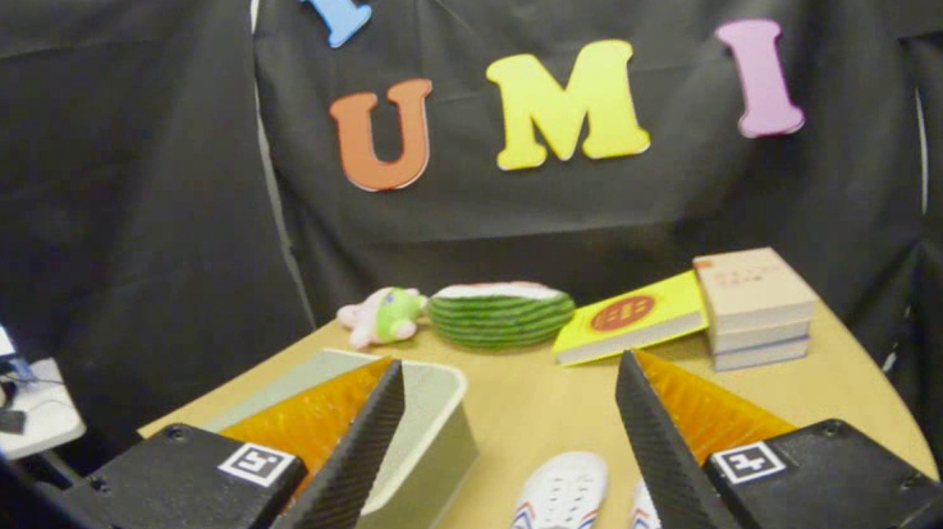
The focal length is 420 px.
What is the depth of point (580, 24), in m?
1.012
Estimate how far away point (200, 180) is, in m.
1.170
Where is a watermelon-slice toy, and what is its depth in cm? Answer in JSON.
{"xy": [500, 314], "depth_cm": 76.3}
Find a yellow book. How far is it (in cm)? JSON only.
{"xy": [632, 320], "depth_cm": 69.2}
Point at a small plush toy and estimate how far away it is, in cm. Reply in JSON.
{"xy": [383, 316], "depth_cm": 90.2}
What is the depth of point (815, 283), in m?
0.907
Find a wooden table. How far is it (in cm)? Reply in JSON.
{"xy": [564, 409], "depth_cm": 53.1}
